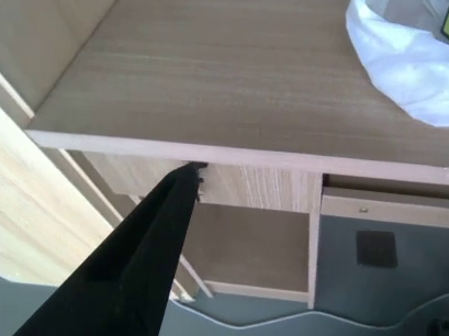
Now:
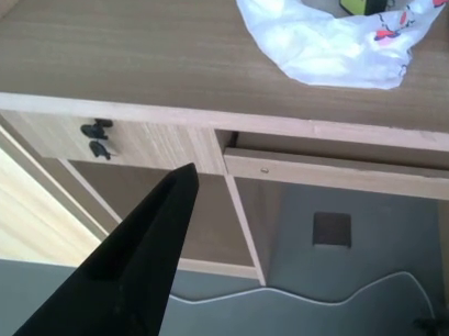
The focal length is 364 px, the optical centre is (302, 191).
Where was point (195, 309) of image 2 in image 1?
[241, 333]
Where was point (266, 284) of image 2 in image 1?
[313, 308]
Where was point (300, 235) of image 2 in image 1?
[344, 255]
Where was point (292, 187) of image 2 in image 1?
hidden
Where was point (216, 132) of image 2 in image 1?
[324, 175]
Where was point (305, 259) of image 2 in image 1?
[352, 280]
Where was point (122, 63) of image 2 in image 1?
[222, 100]
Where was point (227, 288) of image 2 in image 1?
[274, 312]
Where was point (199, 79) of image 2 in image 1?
[311, 119]
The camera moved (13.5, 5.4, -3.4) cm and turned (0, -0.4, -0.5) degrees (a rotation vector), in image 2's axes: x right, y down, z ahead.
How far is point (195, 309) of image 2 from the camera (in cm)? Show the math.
Match in image 1: (241, 333)
Lens distortion: small
Corrected for the turn = (241, 333) rotated by (0, 0.4, 0.5) degrees = (242, 332)
Parallax in x = 242 - 195 = 47 px
Pixels from centre = 242 - 302 = -60 px
Depth = (focal length · move right - pixels from centre · move ahead) / parallax = (364 · 13.5 - (-60) · (-3.4)) / 47 = (4914 - 204) / 47 = 4710 / 47 = 100.2 cm
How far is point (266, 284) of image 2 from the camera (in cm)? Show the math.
Match in image 1: (313, 308)
Lens distortion: small
Corrected for the turn = (313, 308) rotated by (0, 0.4, 0.5) degrees = (315, 308)
Parallax in x = 315 - 266 = 49 px
Pixels from centre = 315 - 302 = 13 px
Depth = (focal length · move right - pixels from centre · move ahead) / parallax = (364 · 13.5 - 13 · (-3.4)) / 49 = (4914 - (-44.2)) / 49 = 4958.2 / 49 = 101.2 cm
